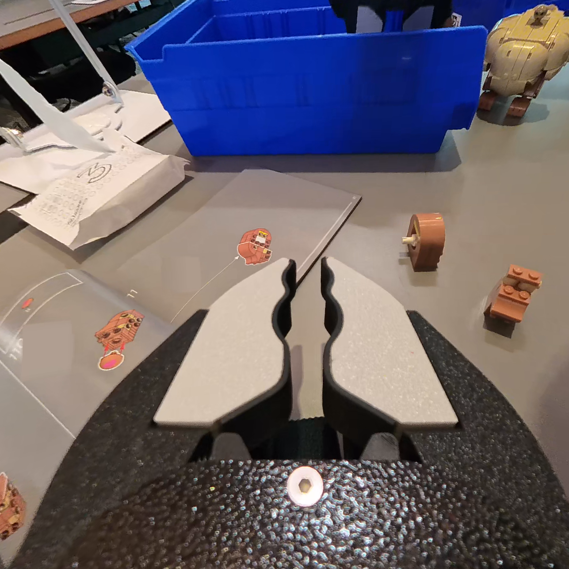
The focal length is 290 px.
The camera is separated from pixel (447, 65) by 8.6 in.
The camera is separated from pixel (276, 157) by 12.5 in.
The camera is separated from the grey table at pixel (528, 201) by 9.0 in.
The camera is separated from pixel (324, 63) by 9.2 in.
